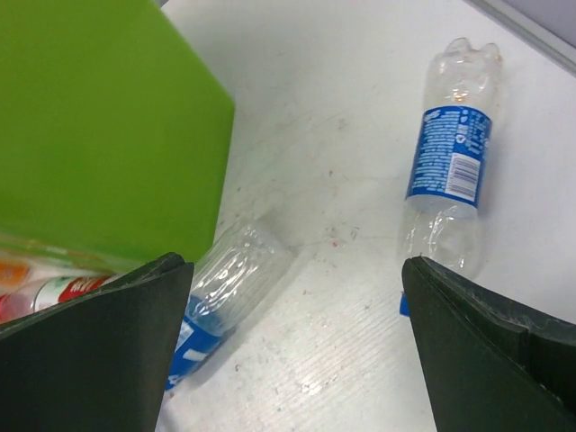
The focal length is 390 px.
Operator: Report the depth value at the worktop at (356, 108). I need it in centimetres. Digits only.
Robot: 40.8
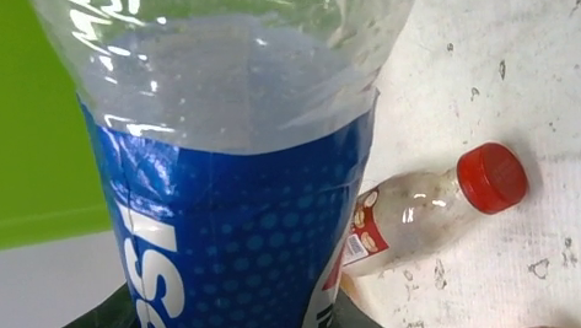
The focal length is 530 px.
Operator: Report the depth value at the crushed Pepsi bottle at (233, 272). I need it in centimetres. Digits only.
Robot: 7.2
